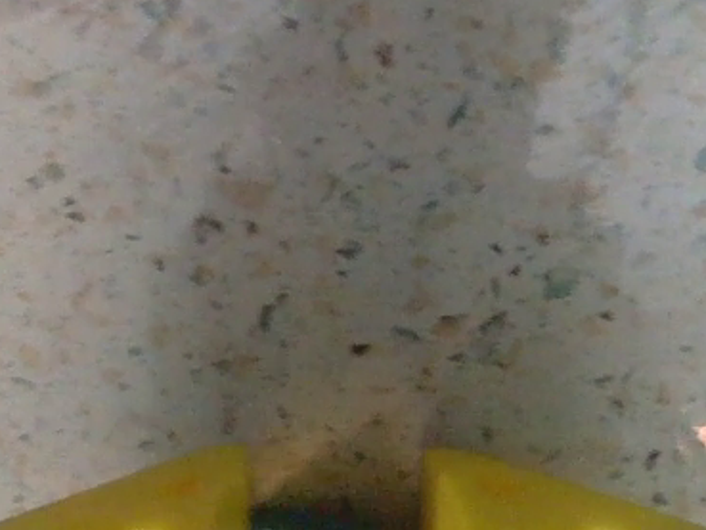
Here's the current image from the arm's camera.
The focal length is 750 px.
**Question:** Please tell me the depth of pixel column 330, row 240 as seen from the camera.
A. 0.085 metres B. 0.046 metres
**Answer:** A

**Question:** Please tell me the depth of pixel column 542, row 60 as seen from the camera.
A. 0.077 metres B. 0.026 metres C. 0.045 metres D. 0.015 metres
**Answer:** A

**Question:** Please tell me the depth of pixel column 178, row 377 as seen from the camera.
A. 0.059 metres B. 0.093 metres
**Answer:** B

